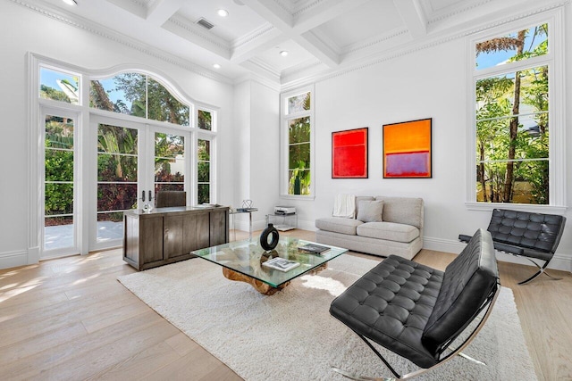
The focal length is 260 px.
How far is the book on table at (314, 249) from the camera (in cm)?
274.0
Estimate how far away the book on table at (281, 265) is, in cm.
226.6
